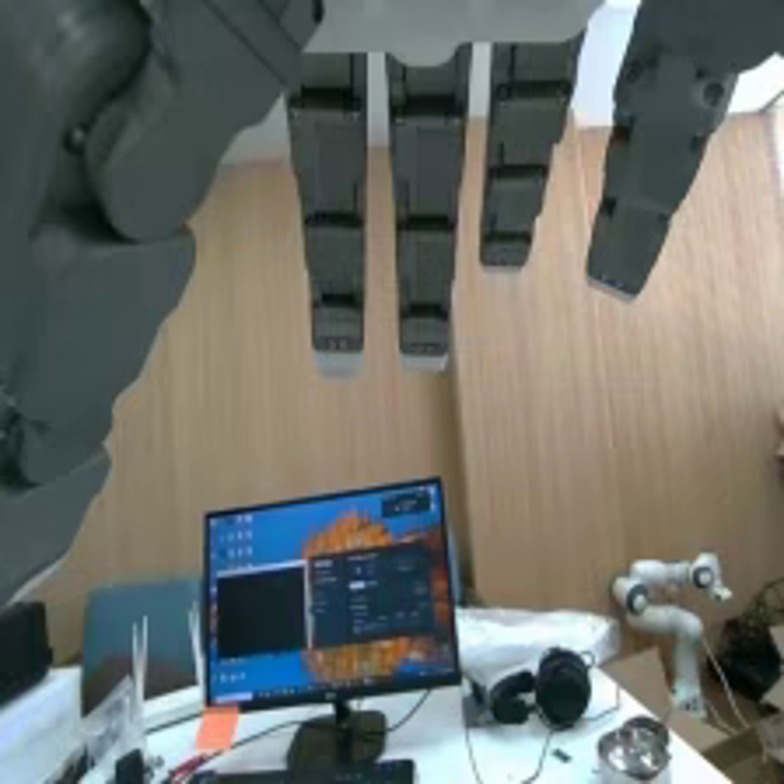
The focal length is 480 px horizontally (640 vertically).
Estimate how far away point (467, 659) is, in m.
1.05
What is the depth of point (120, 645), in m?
2.31
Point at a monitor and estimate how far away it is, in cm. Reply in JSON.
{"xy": [341, 596], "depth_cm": 103.0}
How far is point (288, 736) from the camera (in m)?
1.06
